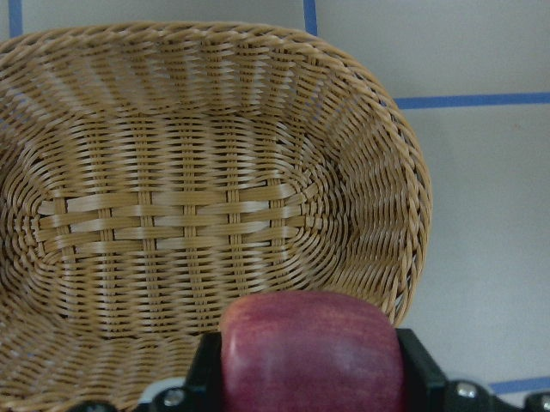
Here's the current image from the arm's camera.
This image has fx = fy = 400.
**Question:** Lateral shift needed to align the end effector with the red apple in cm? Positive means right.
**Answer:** -0.3

